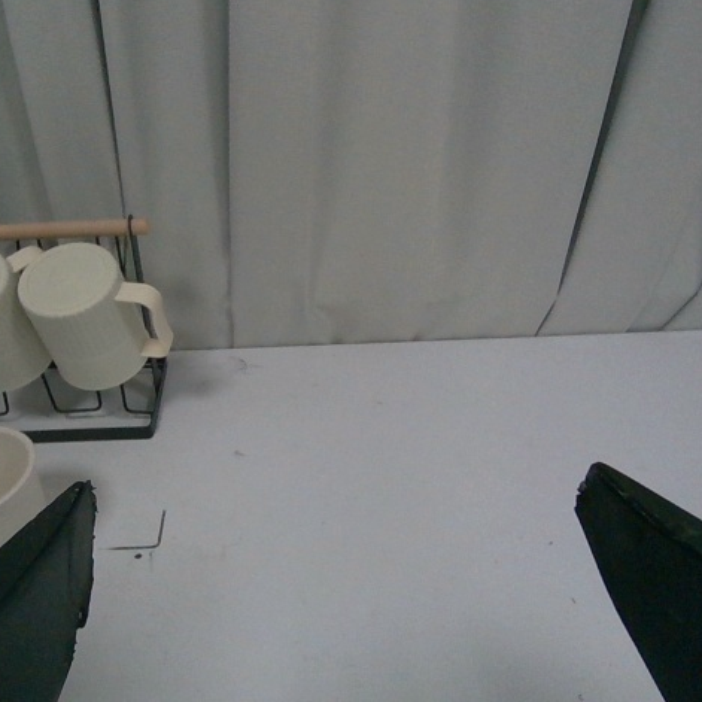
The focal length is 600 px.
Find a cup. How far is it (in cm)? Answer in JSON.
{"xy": [76, 298], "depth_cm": 42.0}
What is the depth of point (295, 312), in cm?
61.7
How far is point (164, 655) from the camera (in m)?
0.349
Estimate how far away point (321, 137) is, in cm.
50.2
